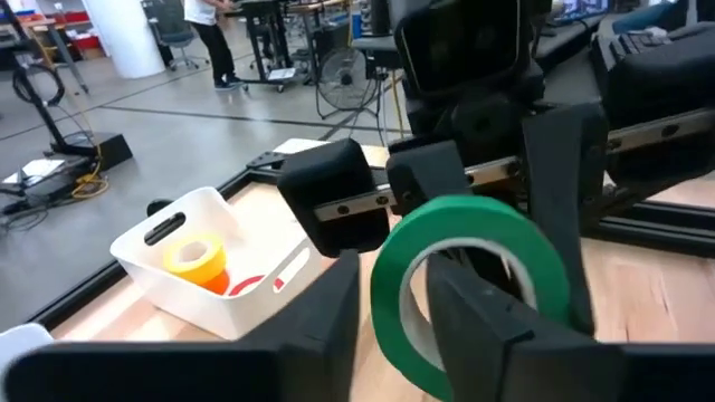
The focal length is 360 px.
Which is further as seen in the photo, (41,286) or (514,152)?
(41,286)

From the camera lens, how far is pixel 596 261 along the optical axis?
0.40m

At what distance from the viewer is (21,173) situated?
104.68 inches

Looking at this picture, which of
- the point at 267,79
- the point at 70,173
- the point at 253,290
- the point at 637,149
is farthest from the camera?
the point at 267,79

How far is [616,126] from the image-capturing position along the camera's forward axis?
0.15 m

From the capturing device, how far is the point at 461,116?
6.35 inches

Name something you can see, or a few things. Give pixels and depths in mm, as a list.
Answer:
- green tape roll (390, 302): 112 mm

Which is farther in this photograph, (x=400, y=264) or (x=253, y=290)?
(x=253, y=290)

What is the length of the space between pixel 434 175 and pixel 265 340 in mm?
103

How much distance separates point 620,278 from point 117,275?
0.58 m

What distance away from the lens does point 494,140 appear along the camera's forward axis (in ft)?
0.54

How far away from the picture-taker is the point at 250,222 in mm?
526

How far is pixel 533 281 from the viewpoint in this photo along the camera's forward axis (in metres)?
0.11

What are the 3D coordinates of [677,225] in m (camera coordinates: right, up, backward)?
(0.368, -0.024, -0.415)

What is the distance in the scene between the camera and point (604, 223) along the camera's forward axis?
0.42 meters

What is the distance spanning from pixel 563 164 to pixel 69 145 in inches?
145.66

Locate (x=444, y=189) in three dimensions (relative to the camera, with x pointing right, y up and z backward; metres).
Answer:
(0.032, 0.006, -0.141)

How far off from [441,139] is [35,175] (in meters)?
3.46
